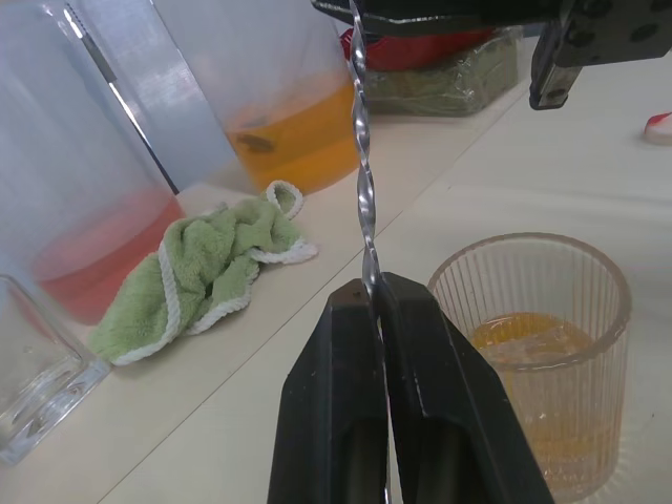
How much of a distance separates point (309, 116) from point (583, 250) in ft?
1.105

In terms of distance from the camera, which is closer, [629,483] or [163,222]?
[629,483]

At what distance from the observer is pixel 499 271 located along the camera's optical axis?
17.8 cm

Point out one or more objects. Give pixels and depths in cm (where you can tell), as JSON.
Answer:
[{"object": "pink beaker", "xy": [95, 201]}, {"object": "green cloth", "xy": [201, 272], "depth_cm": 34.5}]

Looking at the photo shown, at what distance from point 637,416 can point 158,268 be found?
0.343 meters

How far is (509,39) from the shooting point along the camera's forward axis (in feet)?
1.640

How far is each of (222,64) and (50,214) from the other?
206 mm

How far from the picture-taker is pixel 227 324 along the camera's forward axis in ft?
1.124

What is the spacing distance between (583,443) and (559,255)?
2.87 inches

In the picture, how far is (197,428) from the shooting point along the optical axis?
0.874ft

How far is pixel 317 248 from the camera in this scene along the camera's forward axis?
38.2 cm

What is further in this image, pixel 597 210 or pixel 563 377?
pixel 597 210

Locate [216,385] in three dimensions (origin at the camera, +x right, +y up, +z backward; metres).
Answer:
(-0.083, -0.096, -0.291)

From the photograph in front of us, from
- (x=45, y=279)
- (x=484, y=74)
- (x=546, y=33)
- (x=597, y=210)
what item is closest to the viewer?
(x=546, y=33)

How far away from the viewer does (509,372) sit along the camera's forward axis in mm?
132

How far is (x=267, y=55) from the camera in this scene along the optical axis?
15.56 inches

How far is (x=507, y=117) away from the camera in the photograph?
46.0cm

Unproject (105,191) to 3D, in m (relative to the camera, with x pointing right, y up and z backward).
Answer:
(-0.207, 0.052, -0.371)
